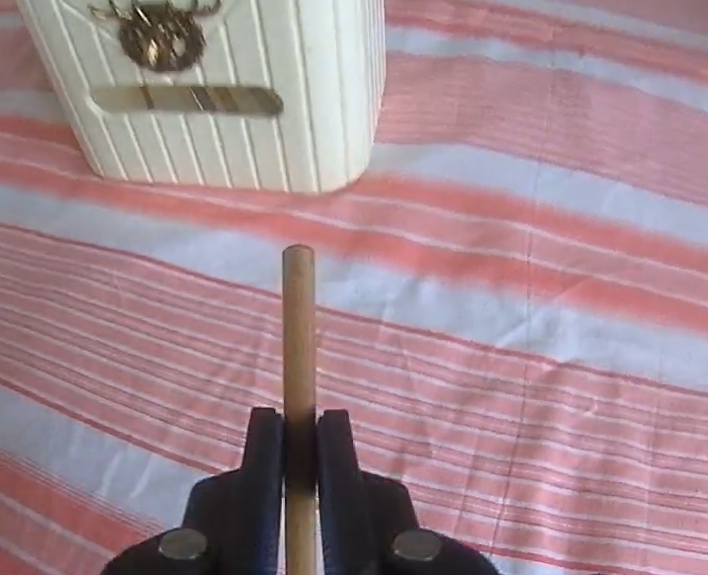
| pixel column 307, row 132–pixel column 677, row 461 distance (cm) | 21.2 |
| pixel column 204, row 299 z distance from camera (cm) | 26.4 |
| distance from camera to pixel column 599, row 366 (cm) | 24.0 |
| d(pixel column 599, row 366, pixel column 579, row 264) (cm) | 5.1 |
| farther from lens, pixel column 320, row 232 or pixel column 677, row 461 | pixel column 320, row 232 |
| pixel column 332, row 331 observed depth (cm) | 25.5 |
